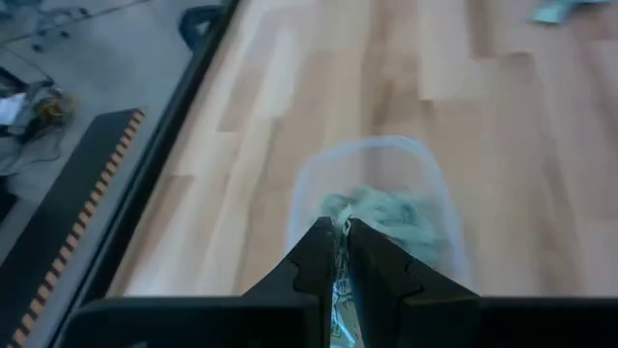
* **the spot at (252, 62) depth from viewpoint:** 39.4cm.
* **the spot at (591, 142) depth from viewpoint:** 21.1cm.
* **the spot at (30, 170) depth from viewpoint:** 208.6cm.
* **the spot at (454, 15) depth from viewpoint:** 31.7cm.
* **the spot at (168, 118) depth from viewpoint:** 36.3cm.
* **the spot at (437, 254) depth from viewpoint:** 20.5cm.
